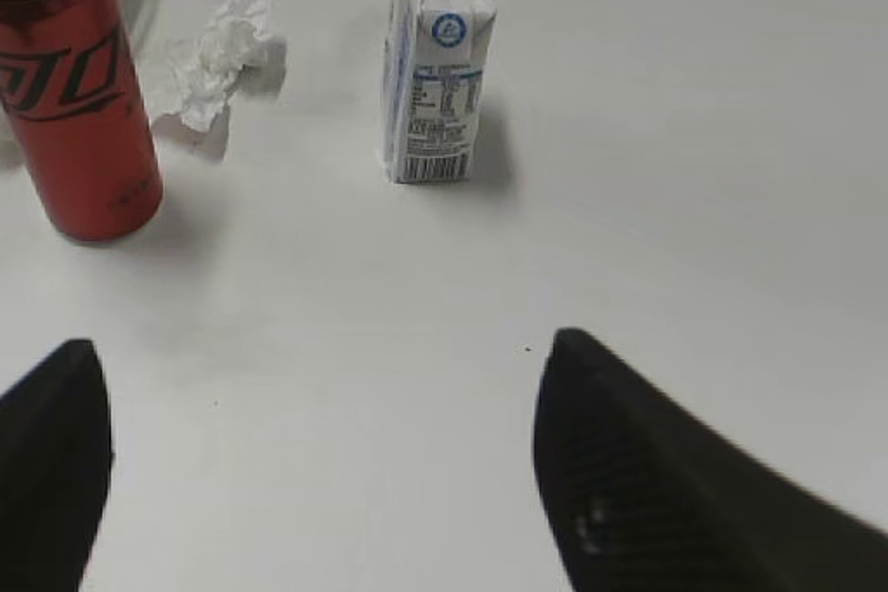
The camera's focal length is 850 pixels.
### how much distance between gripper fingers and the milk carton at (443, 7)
~25.4 centimetres

